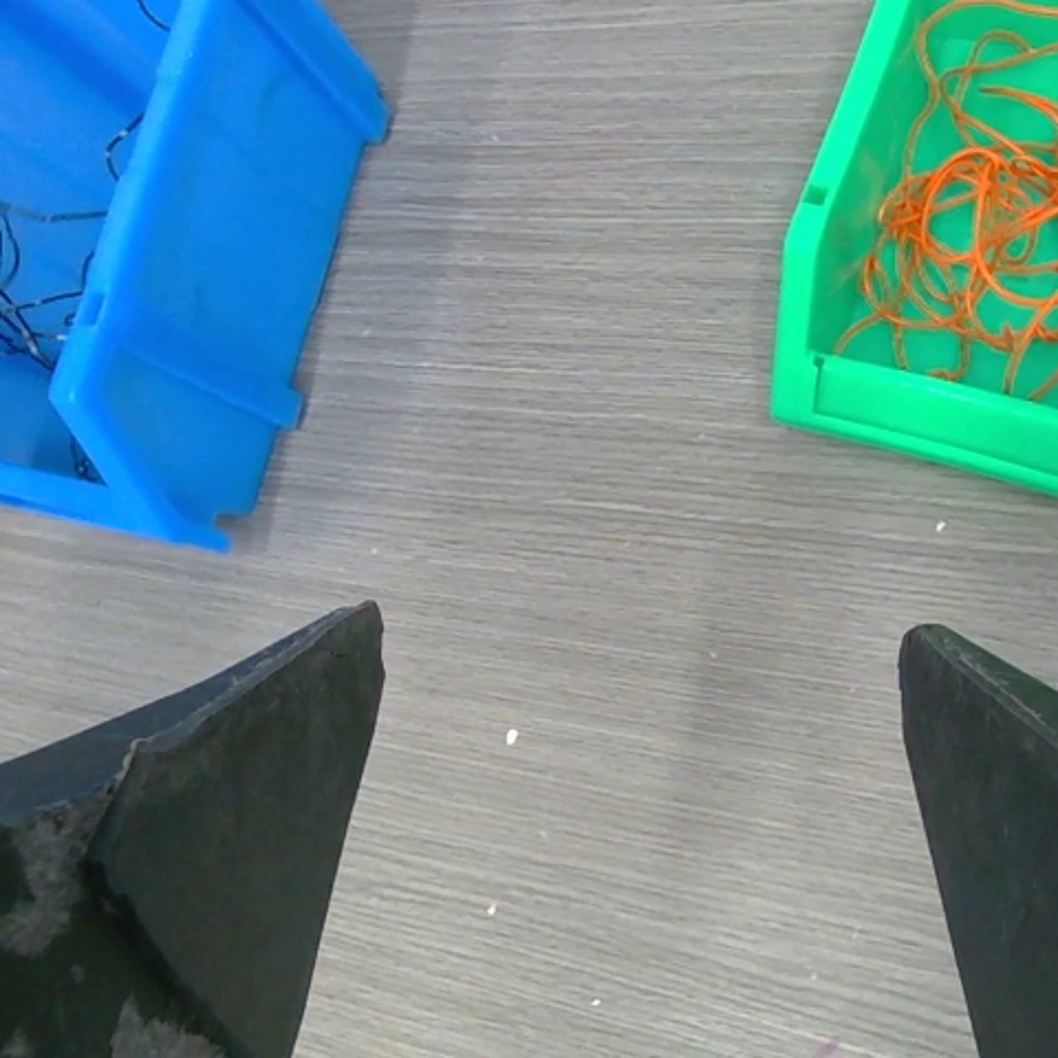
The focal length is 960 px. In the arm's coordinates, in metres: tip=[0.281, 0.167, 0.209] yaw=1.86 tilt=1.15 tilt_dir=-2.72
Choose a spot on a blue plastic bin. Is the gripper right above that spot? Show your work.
Blue plastic bin: at (3, 82)
Where the gripper would land: (799, 714)
Gap right in the image ≈ -0.314 m
Gap up in the image ≈ 0.258 m
Image right, in the arm's axes = (cos(yaw), sin(yaw)) = (cos(1.86), sin(1.86)) = (-0.285, 0.958)
Image up, in the arm's axes = (-sin(yaw), cos(yaw)) = (-0.958, -0.285)
Move = gap right × image right + gap up × image up = -0.314 × (-0.285, 0.958) + 0.258 × (-0.958, -0.285) = (-0.158, -0.374) m
New position = tip + move = (0.281, 0.167) + (-0.158, -0.374) = (0.123, -0.207) m
Distance to move = √((-0.158)² + (-0.374)²) = 0.406 m
Lined up (within 0.02 m)? 0.406 ≥ 0.02, so no
